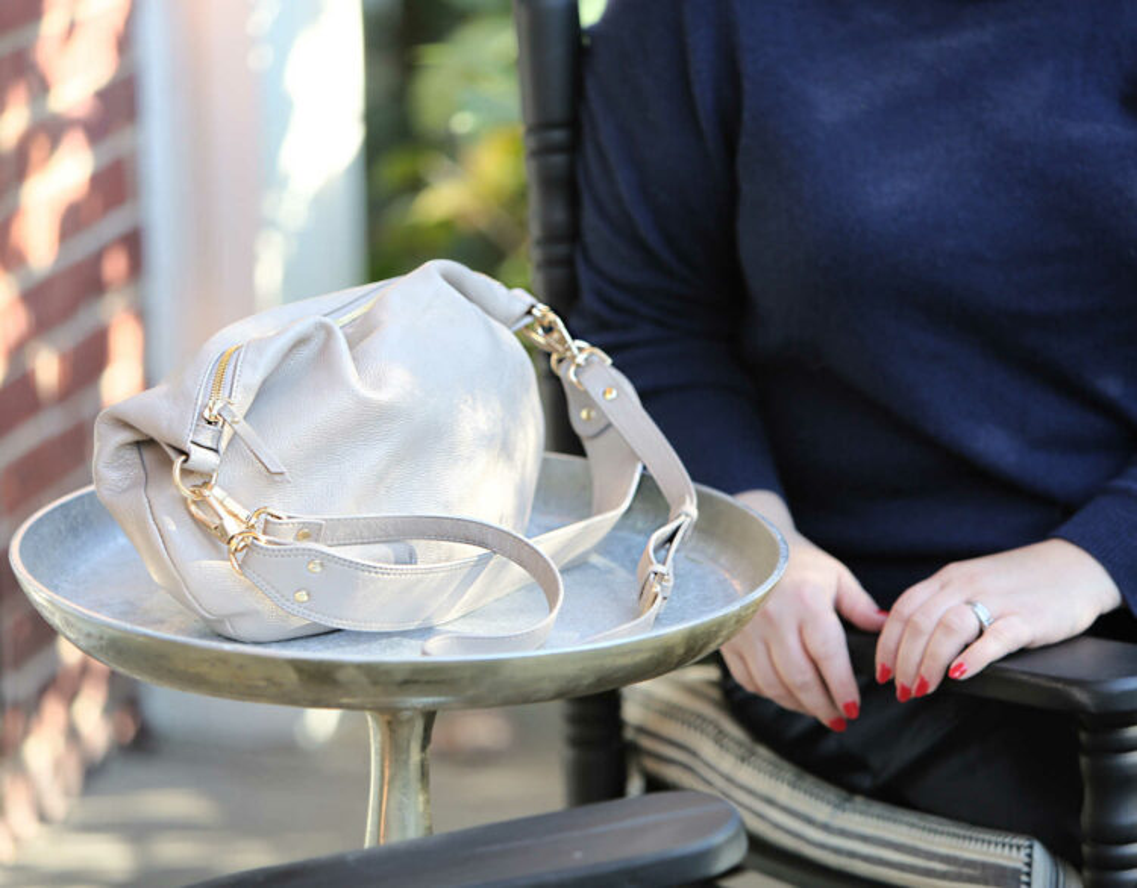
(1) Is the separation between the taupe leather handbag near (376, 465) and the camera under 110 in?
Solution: yes
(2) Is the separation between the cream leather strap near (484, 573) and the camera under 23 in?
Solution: no
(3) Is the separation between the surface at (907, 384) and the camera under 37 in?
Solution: no
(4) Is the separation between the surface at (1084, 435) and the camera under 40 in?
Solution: no
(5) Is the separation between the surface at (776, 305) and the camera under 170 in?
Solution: yes
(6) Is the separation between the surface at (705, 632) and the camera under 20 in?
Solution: no
